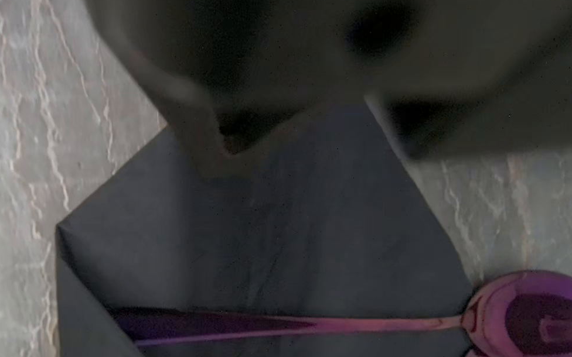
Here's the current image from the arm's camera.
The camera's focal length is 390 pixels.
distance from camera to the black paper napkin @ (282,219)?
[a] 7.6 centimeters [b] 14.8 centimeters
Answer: [b]
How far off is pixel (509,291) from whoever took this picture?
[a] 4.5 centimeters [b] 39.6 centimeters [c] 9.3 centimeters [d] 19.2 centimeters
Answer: [d]
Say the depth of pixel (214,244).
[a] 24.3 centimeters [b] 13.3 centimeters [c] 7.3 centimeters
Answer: [b]
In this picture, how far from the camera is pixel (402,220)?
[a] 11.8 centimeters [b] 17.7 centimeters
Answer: [b]
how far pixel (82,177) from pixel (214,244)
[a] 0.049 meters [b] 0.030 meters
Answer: [a]
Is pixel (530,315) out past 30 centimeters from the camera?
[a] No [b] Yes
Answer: [a]
